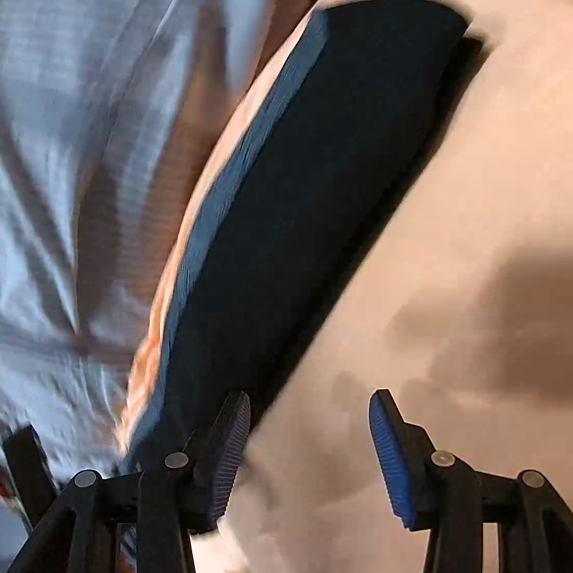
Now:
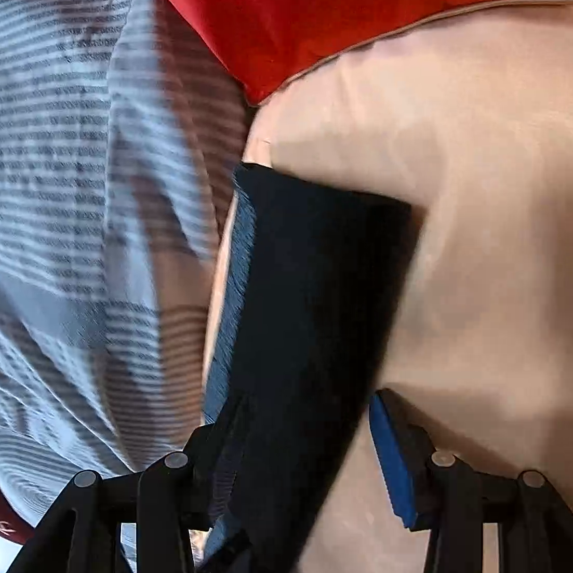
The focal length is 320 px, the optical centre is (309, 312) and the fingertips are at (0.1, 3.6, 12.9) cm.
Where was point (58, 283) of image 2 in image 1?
[79, 84]
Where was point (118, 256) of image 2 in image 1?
[155, 66]
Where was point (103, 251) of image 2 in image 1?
[142, 58]
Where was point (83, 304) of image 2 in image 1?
[97, 108]
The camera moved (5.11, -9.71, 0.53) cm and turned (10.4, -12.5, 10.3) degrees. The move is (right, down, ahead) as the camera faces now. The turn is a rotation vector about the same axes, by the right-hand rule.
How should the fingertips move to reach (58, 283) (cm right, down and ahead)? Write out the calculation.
Match in image 1: (79, 84)
Lens distortion: too large to triangulate
Estimated depth ≈ 23.0 cm
Right of the camera ≈ -23.3 cm
Down from the camera ≈ -2.6 cm
From the fingertips = (right, down, depth) − fingertips = (-23.3, -2.6, 23.0) − (0.1, 3.6, 12.9) = (-23.4, -6.2, 10.1) cm
Between the fingers? no
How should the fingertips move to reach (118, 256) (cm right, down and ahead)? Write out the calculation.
Match in image 1: (155, 66)
Lens distortion: too large to triangulate
Estimated depth ≈ 23.7 cm
Right of the camera ≈ -16.4 cm
Down from the camera ≈ -4.8 cm
From the fingertips = (right, down, depth) − fingertips = (-16.4, -4.8, 23.7) − (0.1, 3.6, 12.9) = (-16.5, -8.4, 10.8) cm
Between the fingers? no
